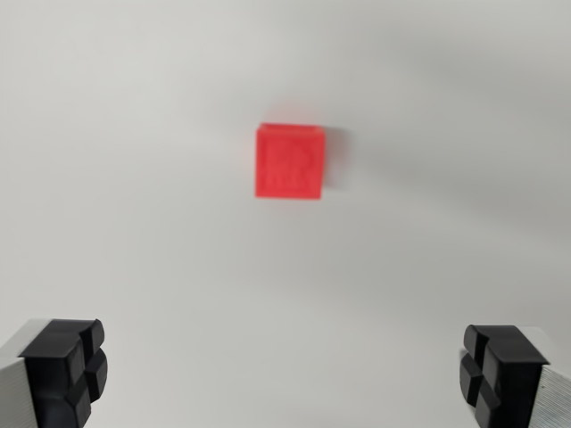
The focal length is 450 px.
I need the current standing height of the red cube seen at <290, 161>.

About 5.2 cm

